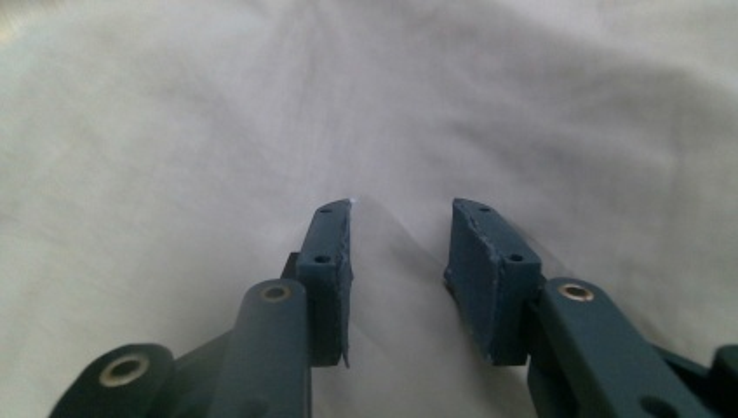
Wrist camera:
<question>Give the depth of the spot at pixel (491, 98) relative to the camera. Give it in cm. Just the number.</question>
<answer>15.6</answer>
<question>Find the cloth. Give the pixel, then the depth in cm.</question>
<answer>(176, 175), 15.7 cm</answer>
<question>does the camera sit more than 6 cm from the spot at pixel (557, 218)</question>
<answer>yes</answer>
